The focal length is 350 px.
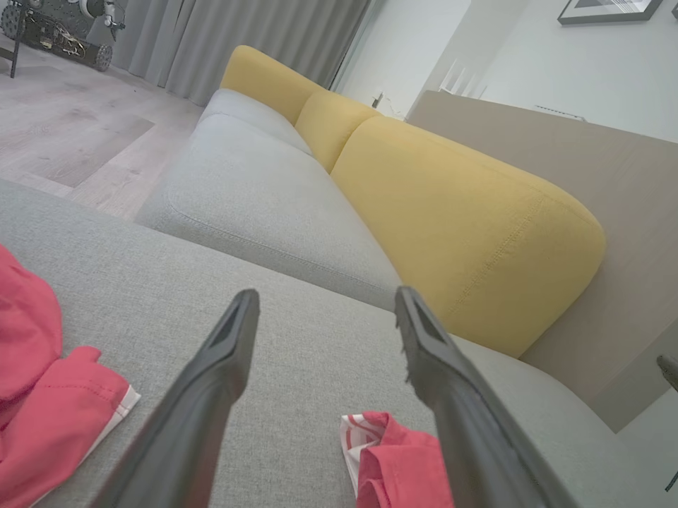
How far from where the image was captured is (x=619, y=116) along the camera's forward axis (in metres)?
1.168

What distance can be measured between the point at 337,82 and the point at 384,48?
35.99 inches

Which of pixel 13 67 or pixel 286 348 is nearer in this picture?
pixel 286 348

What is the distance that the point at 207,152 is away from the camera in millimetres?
842

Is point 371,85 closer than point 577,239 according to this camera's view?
No

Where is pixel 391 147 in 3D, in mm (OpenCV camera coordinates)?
(180, -369, 1217)

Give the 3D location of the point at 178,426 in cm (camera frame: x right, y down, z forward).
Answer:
(-2.9, 3.2, 6.0)

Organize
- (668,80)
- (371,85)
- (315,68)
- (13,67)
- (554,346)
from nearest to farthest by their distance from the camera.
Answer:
(554,346), (668,80), (13,67), (371,85), (315,68)

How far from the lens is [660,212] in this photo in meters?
0.740

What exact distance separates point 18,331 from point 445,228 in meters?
0.777

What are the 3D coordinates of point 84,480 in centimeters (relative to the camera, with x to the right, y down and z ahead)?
(-12.8, 11.5, 15.8)

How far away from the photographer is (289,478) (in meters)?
0.213

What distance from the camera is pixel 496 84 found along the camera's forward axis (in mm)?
1771

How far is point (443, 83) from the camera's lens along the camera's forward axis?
182.5 centimetres

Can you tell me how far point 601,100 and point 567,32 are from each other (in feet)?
1.517

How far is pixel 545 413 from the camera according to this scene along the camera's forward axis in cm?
48.3

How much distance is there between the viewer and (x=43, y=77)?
1.791m

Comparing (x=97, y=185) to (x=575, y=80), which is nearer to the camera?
(x=97, y=185)

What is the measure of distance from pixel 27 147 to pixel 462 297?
1448 millimetres

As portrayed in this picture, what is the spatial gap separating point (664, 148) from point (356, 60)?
2.766 metres

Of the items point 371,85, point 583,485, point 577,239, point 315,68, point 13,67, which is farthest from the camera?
point 315,68

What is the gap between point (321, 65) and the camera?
3446mm
